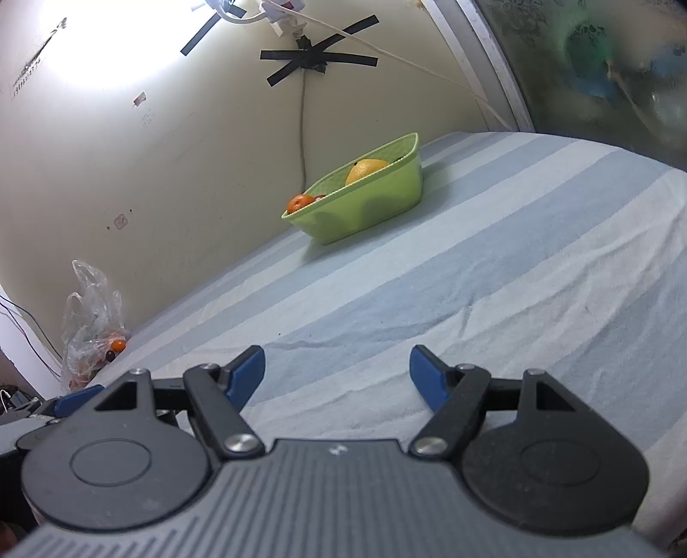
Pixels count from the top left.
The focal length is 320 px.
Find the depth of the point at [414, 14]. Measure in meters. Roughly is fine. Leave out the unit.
0.44

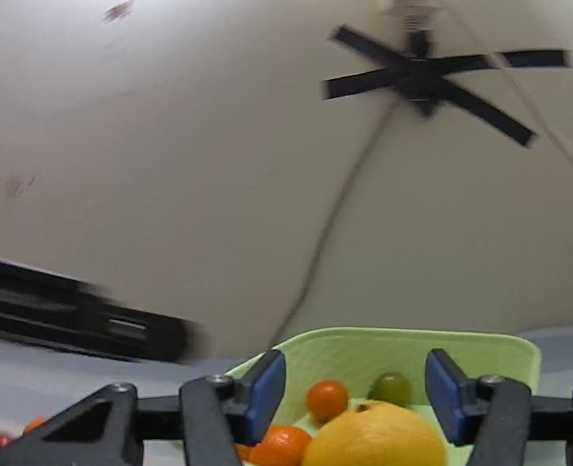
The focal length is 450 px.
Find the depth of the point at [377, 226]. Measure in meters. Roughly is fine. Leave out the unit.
0.41

